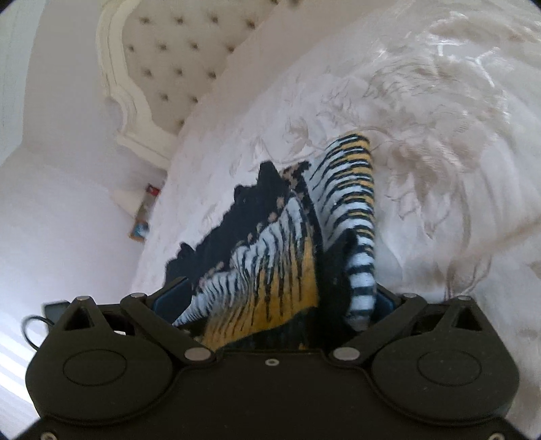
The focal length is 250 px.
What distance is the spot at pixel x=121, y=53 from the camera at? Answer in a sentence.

It's roughly 85.1 cm from the lens.

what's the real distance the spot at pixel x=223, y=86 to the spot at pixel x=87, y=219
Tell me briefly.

About 129.3 cm.

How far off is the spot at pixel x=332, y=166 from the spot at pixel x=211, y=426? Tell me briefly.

approx 15.1 cm

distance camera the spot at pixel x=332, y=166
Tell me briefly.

Close to 15.7 cm.

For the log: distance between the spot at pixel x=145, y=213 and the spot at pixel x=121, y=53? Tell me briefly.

approx 103.1 cm

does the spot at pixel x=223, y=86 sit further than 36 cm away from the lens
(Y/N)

Y

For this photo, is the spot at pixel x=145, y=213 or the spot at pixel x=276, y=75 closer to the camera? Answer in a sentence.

The spot at pixel x=276, y=75 sits closer.

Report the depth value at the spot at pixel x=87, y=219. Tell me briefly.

Roughly 135.0 cm.

